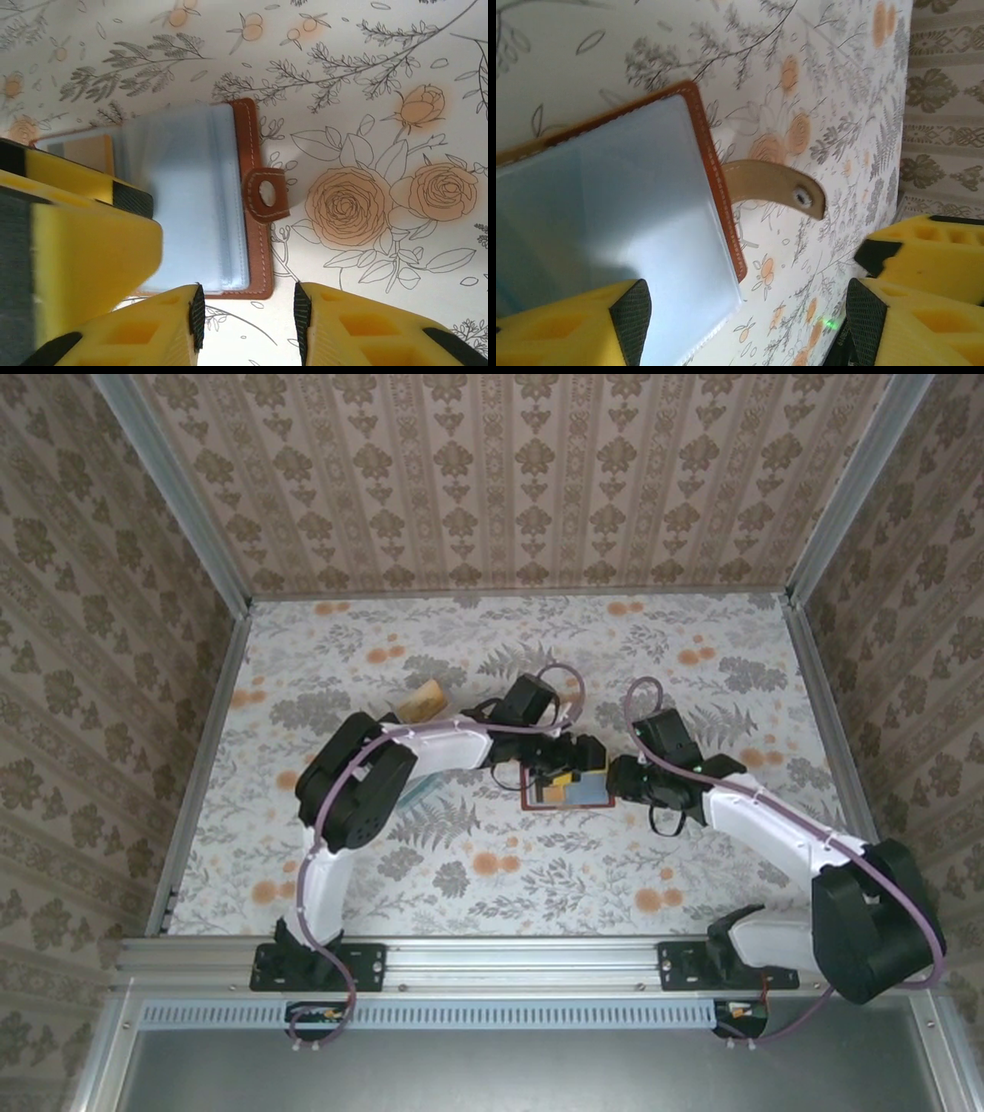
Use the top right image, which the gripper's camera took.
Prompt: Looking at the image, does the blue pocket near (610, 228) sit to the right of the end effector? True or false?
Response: False

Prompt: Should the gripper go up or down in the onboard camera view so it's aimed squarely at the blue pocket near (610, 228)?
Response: Up

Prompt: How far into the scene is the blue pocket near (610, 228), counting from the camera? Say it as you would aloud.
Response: Four inches

